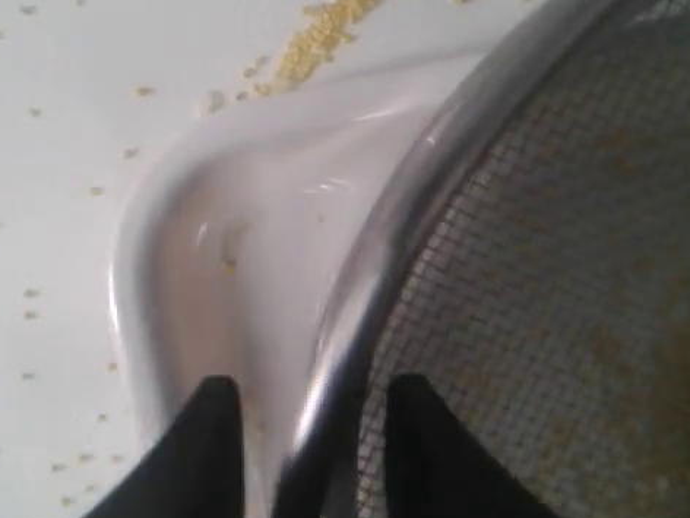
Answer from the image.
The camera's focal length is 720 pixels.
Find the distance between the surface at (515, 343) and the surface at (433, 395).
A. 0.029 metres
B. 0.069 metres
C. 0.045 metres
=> A
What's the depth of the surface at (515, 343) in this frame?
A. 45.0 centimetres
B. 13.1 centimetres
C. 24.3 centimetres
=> B
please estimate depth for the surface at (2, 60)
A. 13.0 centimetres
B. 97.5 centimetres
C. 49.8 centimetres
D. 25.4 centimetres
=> A
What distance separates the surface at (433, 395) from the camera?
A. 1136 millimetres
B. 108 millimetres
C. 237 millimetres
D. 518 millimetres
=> B
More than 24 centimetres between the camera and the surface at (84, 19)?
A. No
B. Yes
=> A
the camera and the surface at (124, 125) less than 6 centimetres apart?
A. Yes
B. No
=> B
